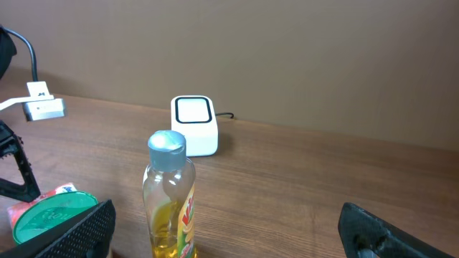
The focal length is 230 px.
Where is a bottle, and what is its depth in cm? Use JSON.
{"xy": [169, 171], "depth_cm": 19.3}
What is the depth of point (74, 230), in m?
0.070
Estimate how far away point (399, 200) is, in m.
0.385
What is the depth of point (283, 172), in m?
0.436
